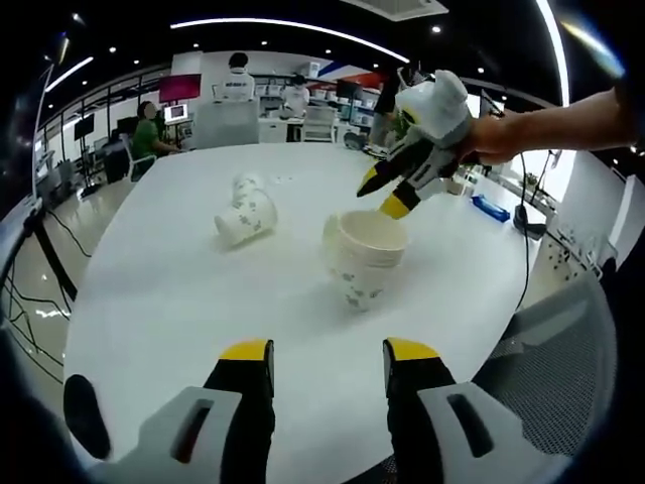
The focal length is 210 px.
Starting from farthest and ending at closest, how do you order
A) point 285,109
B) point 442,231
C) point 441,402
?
point 285,109, point 442,231, point 441,402

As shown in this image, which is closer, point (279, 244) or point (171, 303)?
point (171, 303)

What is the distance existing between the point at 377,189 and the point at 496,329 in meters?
0.295

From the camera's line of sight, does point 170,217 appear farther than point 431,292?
Yes

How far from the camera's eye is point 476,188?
3.126 feet

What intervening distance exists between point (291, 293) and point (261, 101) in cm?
452.9

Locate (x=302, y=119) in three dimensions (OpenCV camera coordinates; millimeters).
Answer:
(-359, -1753, 2670)

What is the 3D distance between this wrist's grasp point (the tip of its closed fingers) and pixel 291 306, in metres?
0.135

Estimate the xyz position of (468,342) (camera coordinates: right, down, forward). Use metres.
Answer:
(0.189, 0.134, 0.219)

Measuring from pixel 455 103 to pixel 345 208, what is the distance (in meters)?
0.345

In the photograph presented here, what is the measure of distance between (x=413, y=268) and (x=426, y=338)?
13.3 cm

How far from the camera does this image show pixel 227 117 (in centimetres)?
119.5

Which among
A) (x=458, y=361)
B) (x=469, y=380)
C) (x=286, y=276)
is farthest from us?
(x=286, y=276)

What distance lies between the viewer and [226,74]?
1421mm

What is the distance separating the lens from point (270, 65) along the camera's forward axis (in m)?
3.131

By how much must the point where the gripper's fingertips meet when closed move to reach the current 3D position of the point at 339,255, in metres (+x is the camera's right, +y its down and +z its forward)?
(0.014, -0.038, 0.087)

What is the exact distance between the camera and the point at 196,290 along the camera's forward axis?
0.792ft

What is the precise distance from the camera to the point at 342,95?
3.202 metres

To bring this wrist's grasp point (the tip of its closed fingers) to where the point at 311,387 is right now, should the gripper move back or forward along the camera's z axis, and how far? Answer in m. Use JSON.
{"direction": "forward", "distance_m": 0.047}

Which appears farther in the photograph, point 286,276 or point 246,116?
point 246,116

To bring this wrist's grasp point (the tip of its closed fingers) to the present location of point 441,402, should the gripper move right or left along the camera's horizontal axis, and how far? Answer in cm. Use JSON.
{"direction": "right", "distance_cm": 3.9}

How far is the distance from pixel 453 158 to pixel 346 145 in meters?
1.035

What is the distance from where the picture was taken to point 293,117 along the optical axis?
2936 millimetres

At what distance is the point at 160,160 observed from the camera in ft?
2.492

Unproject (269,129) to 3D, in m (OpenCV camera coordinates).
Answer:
(-0.754, -1.458, 2.409)

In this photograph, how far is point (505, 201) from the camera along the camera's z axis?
917 mm

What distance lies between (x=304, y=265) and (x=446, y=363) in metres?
0.238
